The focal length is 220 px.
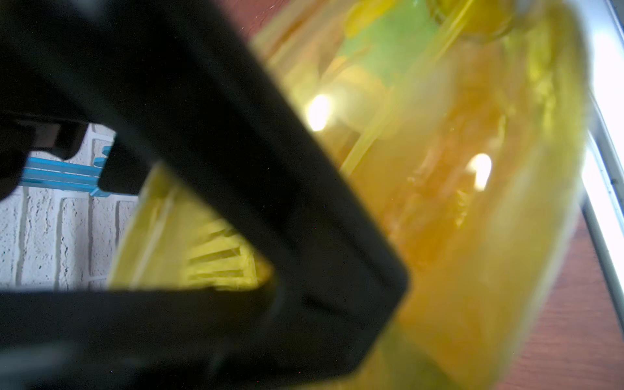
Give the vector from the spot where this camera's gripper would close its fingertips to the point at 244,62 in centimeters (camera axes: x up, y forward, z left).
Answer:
(6.8, -6.5, 0.9)

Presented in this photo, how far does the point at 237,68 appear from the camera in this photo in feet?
0.097

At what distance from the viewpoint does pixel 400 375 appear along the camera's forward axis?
0.081 m

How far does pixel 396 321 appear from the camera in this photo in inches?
8.23

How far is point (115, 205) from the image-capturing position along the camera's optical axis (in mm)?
522

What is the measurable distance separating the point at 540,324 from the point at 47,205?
2.459 ft

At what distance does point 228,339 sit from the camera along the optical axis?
4.7 cm

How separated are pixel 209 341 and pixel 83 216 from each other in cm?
62.9

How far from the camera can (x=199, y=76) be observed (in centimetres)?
2.7

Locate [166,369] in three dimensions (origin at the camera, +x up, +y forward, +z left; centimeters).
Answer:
(-3.2, 4.4, 2.9)

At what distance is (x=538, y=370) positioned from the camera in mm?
167

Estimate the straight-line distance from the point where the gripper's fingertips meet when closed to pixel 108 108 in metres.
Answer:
0.095

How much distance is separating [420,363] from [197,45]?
0.089 metres

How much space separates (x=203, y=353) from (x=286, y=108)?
4.9 cm

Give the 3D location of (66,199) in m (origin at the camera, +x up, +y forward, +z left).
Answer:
(0.005, 0.456, 0.503)

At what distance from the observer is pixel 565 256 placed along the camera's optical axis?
164 millimetres

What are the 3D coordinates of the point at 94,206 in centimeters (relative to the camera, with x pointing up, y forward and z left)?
(-1.1, 49.0, 47.8)

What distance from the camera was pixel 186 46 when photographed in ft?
0.087

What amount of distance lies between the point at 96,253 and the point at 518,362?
0.699 metres
